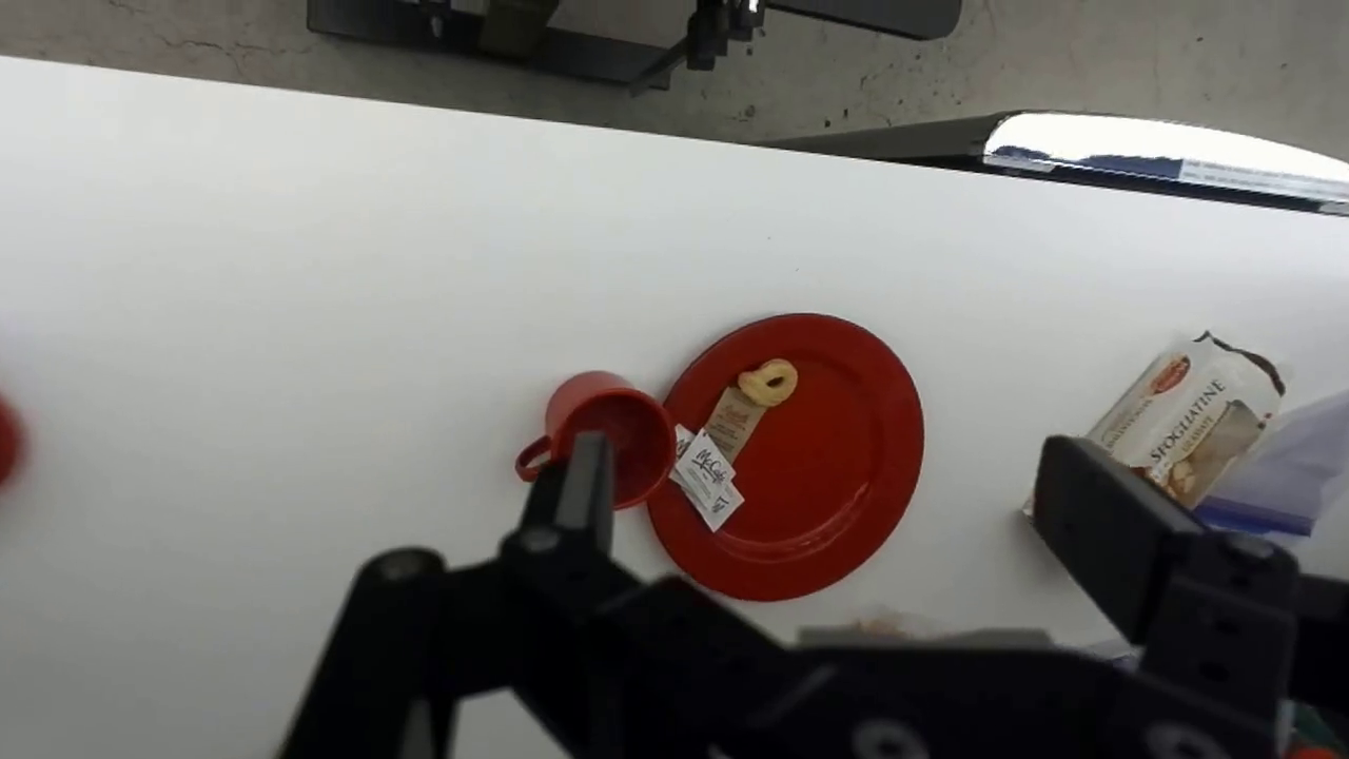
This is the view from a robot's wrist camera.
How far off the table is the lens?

The camera is at 595 millimeters.

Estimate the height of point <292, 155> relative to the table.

It's 0 millimeters up.

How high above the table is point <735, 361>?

It's 17 millimeters up.

